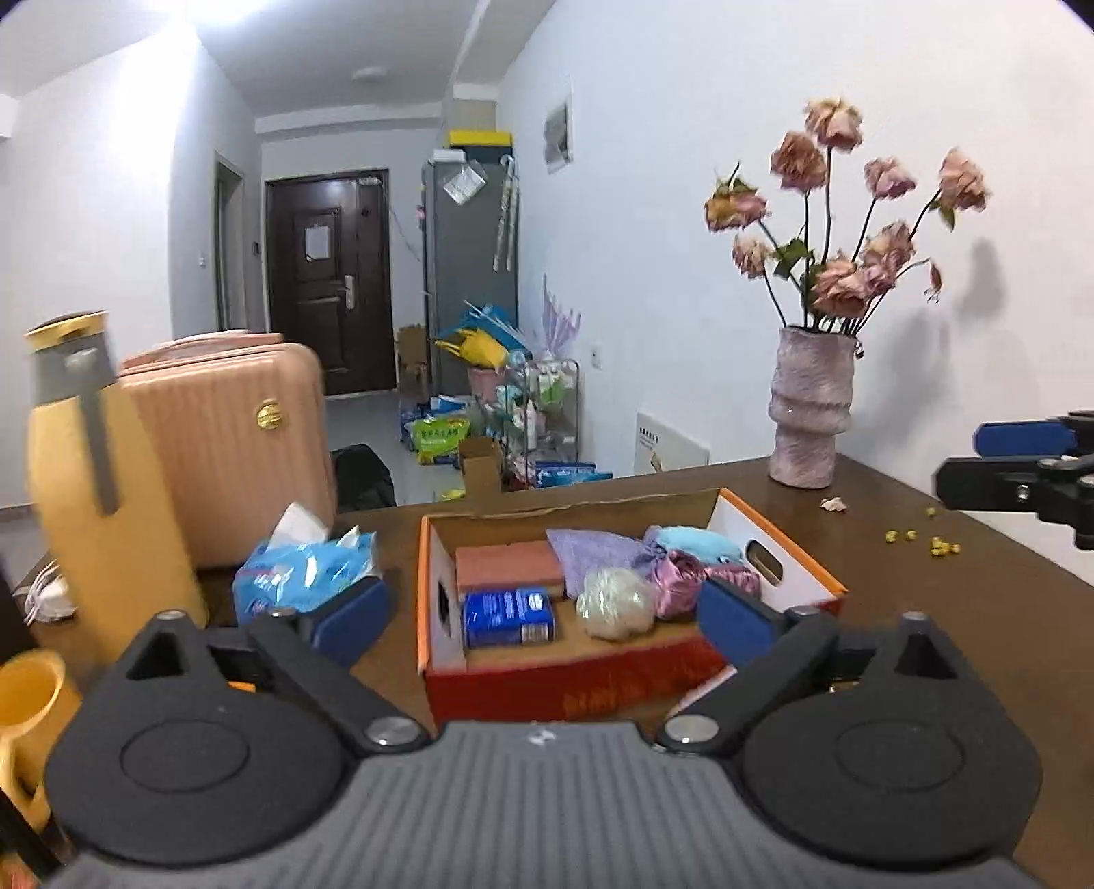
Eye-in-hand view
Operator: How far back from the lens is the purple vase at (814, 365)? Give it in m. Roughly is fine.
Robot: ~0.64 m
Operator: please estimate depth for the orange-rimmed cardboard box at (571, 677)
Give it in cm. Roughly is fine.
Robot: ~31 cm
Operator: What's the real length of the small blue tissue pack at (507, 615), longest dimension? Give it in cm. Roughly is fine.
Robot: ~7 cm
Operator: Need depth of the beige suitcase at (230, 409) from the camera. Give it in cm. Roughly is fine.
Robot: ~44 cm
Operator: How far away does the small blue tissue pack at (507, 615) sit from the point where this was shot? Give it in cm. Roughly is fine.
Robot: ~41 cm
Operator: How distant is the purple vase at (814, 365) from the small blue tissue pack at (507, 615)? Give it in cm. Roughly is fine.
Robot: ~54 cm
